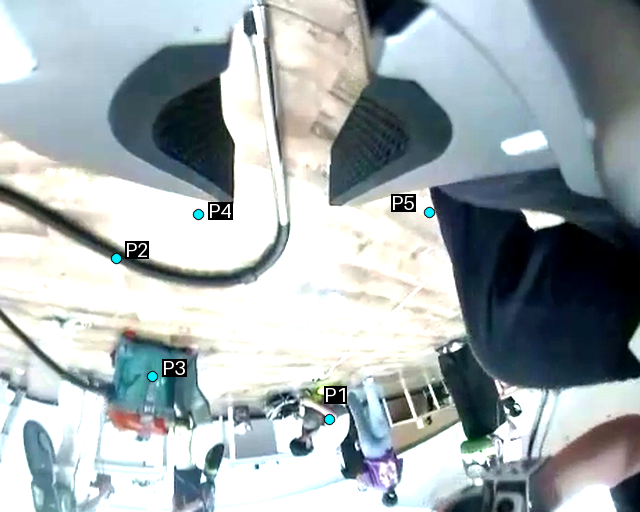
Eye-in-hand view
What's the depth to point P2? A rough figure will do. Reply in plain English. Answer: The z-distance from the camera to point P2 is 42 centimeters.
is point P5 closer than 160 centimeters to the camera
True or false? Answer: True
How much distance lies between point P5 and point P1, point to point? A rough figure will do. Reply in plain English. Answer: A string stretched from point P5 to point P1 would measure 210 centimeters.
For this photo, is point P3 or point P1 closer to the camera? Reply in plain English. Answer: Looking at point P3 and point P1, what sits nearer the lens is point P3.
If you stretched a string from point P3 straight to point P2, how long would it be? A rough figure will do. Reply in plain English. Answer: A straight line from point P3 to point P2 would be 56 centimeters long.
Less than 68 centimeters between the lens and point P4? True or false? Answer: True
